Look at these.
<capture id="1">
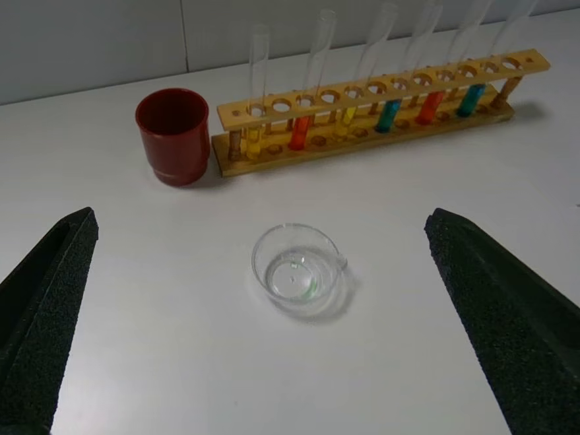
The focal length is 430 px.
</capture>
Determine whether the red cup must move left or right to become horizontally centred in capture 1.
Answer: right
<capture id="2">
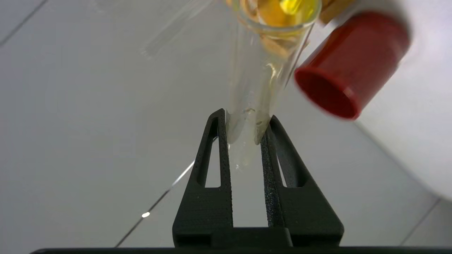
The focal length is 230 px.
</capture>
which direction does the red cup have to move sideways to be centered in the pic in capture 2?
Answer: left
